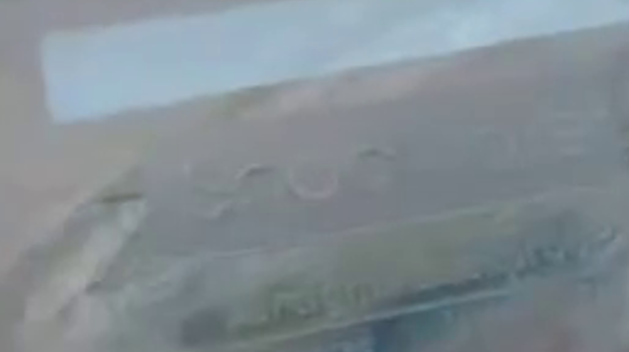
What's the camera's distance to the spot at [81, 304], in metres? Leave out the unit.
0.140

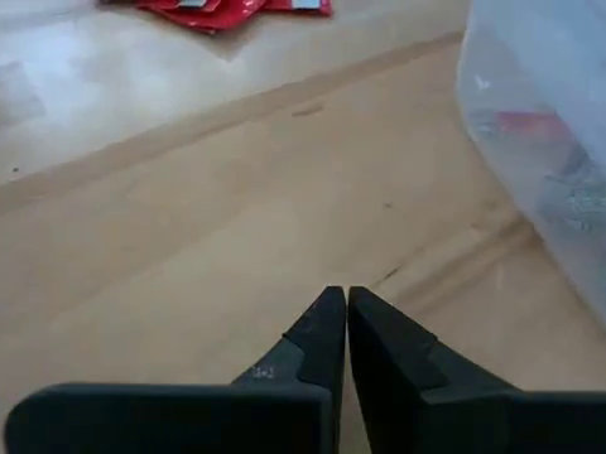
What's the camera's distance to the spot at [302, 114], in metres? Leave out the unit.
0.181

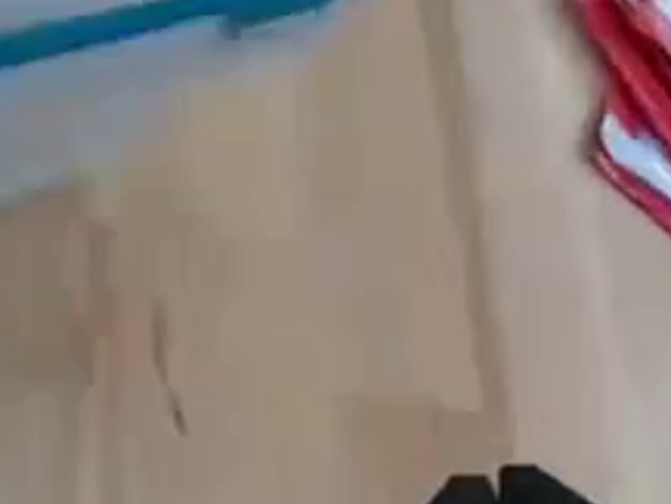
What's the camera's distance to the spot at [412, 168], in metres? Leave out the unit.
0.253

